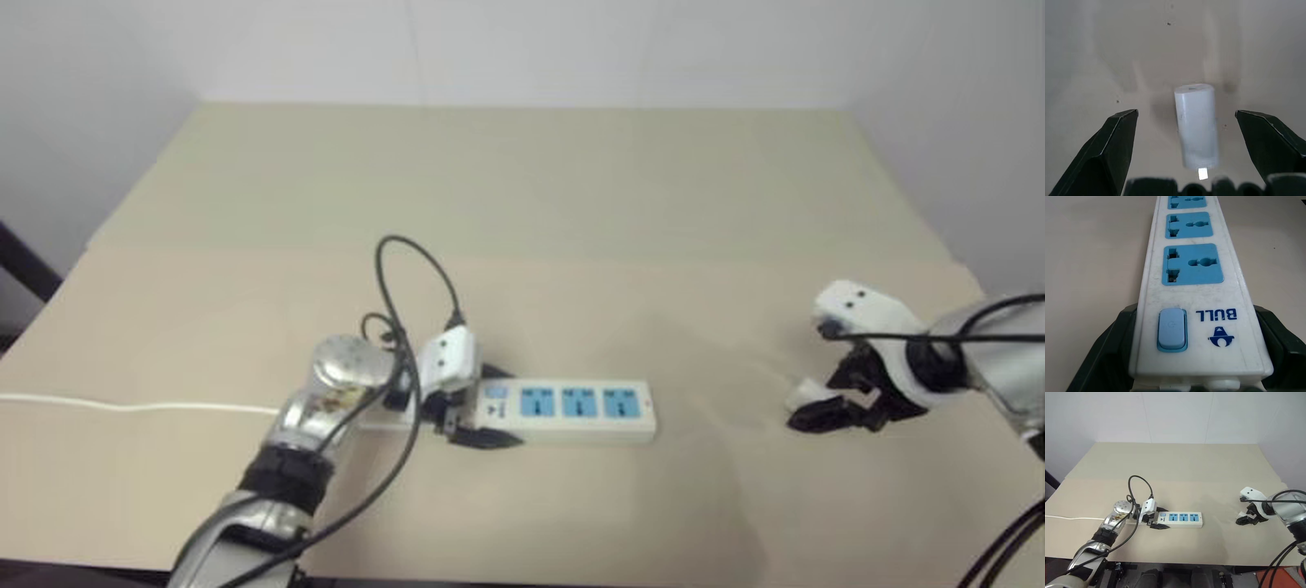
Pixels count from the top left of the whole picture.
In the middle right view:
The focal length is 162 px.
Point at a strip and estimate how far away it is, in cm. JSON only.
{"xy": [1194, 265], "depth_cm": 9.5}
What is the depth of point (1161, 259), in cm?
9.4
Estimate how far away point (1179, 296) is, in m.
0.077
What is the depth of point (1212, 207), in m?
0.120
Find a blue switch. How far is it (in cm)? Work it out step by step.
Pixel: (1172, 330)
Edges: (1172, 307), (1172, 352)
Apparent span = 352 - 307 = 45 px
Real span ≈ 1.9 cm
Depth = focal length × real span / apparent span = 162 × 1.9 / 45 = 6.8 cm
